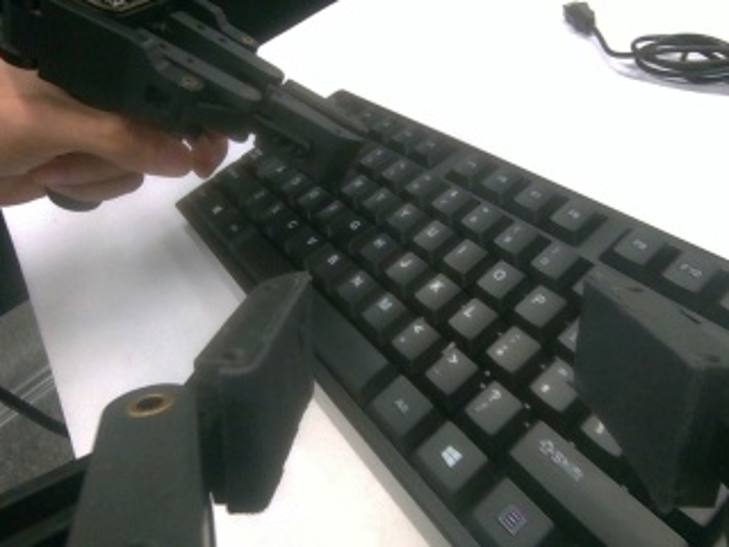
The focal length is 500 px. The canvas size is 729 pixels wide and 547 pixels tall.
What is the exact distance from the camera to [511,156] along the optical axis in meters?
0.258

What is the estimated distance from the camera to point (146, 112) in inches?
7.20

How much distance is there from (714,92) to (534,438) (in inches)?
8.65

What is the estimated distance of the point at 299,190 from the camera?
0.259m

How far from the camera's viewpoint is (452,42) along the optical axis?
36.3cm

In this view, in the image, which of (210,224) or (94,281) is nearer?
(210,224)

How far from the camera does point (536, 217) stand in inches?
7.68

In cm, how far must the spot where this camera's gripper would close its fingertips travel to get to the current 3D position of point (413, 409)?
6.0

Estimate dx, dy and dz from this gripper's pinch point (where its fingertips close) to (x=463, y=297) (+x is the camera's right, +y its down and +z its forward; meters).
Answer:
(0.020, 0.002, 0.071)

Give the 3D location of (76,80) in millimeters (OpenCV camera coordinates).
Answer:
(-102, -68, 182)

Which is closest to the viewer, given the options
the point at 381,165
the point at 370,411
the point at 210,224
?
the point at 370,411

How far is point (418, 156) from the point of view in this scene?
24.6 centimetres

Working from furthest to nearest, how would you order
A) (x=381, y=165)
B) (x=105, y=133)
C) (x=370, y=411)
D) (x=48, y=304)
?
(x=48, y=304) → (x=381, y=165) → (x=105, y=133) → (x=370, y=411)

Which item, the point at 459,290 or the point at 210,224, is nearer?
the point at 459,290

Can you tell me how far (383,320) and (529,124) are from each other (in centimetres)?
15.8

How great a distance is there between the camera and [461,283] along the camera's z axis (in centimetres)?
18.8

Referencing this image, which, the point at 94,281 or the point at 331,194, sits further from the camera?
the point at 94,281

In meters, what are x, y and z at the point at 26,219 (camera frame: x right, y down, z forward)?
(-0.243, -0.039, 0.373)

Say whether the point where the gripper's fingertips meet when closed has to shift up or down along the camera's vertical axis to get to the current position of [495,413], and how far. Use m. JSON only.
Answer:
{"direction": "down", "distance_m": 0.036}

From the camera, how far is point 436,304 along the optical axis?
18.2 centimetres

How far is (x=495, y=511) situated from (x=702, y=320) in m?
0.088

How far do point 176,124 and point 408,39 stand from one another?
0.864ft

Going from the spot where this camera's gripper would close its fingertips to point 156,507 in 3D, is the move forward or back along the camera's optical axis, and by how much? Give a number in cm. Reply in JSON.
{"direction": "back", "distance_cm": 6.0}

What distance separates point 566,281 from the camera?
0.562ft

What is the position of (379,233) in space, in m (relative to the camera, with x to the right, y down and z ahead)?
(0.007, -0.018, 0.219)

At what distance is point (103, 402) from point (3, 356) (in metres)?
1.346

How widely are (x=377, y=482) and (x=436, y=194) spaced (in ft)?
0.408
